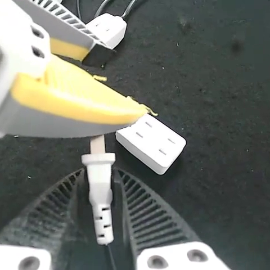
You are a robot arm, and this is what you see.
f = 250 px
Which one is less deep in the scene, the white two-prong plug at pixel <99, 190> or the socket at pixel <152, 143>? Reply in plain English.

The closer one is the white two-prong plug.

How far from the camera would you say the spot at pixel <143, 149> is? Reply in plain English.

The camera is 18.5 cm from the spot at pixel <143, 149>.

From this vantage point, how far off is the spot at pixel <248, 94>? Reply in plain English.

Depth: 24.6 cm.

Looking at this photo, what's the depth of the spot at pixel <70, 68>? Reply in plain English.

Somewhere near 8.8 cm.

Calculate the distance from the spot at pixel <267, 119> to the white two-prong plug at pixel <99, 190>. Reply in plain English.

Around 18.3 cm.

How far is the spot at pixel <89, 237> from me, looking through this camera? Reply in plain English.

Its depth is about 16.7 cm.

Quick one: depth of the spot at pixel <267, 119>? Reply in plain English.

About 23.6 cm from the camera.

